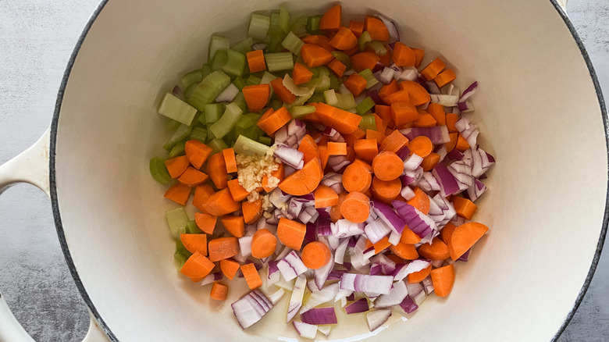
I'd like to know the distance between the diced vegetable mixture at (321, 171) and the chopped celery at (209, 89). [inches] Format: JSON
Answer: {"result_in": 3.3}
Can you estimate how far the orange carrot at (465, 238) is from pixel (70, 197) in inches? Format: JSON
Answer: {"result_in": 8.9}
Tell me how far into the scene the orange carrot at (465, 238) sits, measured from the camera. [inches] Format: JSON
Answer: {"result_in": 12.6}
